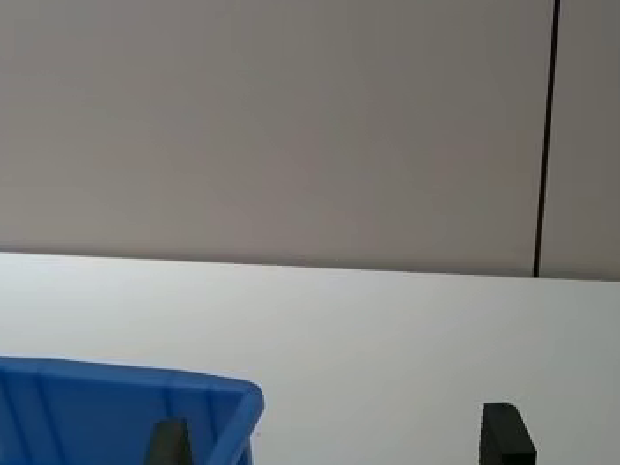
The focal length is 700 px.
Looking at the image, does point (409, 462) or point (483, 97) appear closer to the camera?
point (409, 462)

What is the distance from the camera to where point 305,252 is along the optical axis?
61.0 cm

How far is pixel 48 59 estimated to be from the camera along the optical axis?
582 millimetres

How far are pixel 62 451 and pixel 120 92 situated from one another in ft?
1.021

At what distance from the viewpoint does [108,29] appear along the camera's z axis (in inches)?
22.10

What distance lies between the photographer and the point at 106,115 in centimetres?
59.4

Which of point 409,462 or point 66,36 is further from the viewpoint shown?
point 66,36

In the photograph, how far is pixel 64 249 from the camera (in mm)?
665

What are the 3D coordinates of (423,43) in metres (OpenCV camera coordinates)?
(0.083, -0.139, 0.513)

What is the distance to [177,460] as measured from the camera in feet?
0.523

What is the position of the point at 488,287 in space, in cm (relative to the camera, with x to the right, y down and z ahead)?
(14.2, 4.4, 54.8)

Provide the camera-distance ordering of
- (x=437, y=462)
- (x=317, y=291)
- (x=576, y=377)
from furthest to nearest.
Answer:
1. (x=317, y=291)
2. (x=576, y=377)
3. (x=437, y=462)

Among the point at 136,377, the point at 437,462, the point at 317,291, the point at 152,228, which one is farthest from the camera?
the point at 152,228

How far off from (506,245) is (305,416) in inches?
9.21

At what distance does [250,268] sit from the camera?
60.8 cm

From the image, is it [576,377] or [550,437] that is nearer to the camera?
[550,437]

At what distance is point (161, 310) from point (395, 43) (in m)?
0.275

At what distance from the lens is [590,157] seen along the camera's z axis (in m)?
0.515

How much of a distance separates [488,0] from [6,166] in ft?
1.450

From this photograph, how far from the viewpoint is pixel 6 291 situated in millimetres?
596

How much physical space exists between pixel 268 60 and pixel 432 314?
0.764 feet

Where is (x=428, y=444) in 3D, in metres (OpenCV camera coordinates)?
(0.069, 0.123, 0.396)

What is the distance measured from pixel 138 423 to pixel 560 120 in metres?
0.362
